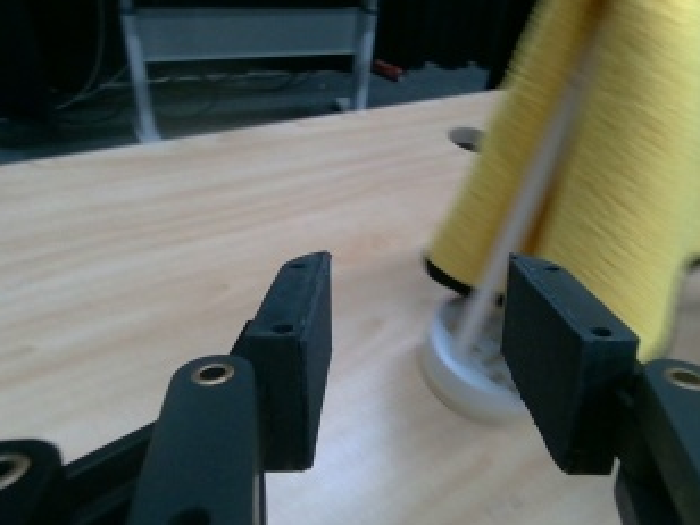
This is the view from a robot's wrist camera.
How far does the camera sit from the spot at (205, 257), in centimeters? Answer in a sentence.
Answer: From the lens, the spot at (205, 257) is about 30.6 centimeters away.
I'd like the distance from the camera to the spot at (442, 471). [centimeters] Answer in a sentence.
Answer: From the lens, the spot at (442, 471) is about 21.8 centimeters away.
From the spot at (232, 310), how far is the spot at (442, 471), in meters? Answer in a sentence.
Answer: Between the spot at (232, 310) and the spot at (442, 471), the distance is 0.138 meters.
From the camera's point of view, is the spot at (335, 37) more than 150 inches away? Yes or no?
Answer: No.
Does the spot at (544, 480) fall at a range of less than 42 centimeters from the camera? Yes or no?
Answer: Yes.
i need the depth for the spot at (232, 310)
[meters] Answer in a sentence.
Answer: The spot at (232, 310) sits 0.276 meters from the camera.
